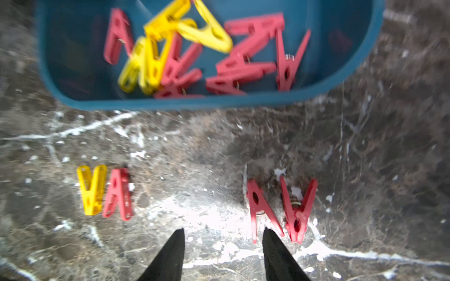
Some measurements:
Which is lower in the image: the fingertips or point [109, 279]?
Point [109, 279]
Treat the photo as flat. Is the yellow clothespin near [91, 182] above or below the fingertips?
Above
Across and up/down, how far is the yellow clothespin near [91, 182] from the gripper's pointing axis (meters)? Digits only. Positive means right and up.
(-0.163, -0.037)
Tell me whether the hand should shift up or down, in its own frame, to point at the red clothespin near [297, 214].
down
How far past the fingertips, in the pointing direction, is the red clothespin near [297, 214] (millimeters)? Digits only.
39
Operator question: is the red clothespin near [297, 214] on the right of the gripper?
Yes
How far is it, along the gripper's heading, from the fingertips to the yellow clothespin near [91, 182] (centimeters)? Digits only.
9.0
